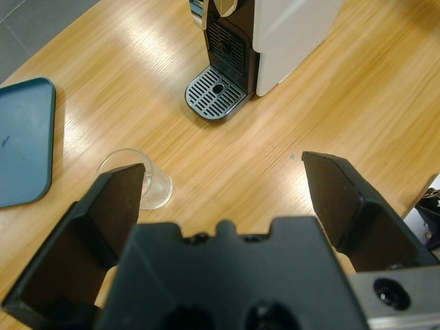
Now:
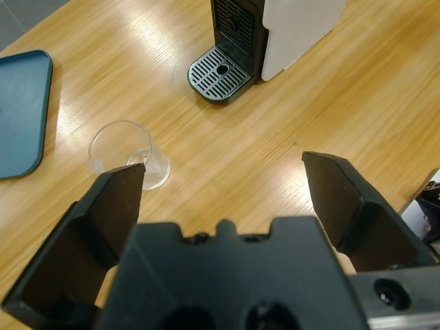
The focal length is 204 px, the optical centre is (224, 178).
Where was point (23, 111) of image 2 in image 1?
[30, 138]
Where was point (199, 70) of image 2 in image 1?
[195, 91]
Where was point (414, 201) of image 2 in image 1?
[413, 208]
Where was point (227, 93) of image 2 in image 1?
[223, 111]
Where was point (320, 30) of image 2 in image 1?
[312, 43]
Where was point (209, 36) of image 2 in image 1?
[204, 55]
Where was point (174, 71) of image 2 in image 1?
[172, 92]
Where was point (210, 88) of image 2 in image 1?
[207, 108]
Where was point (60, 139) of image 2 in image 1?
[67, 164]
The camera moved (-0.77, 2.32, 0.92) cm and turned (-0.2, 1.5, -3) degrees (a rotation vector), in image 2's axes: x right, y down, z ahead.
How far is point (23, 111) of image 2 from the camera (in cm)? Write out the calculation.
In image 1: (30, 138)
Lens distortion: too large to triangulate
Depth ≈ 34.2 cm
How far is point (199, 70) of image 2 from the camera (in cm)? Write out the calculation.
In image 1: (195, 91)
Lens distortion: small
Without the rotation = (195, 91) rotated by (0.2, -1.5, 3) degrees = (194, 88)
Parallax in y = 88 - 70 = 18 px
Pixels from centre = 88 - 178 = -90 px
Depth = (focal length · move down - pixels from centre · move ahead) / parallax = (204 · 2.32 - (-90) · 0.92) / 18 = (473.28 - (-82.8)) / 18 = 556.08 / 18 = 30.9 cm
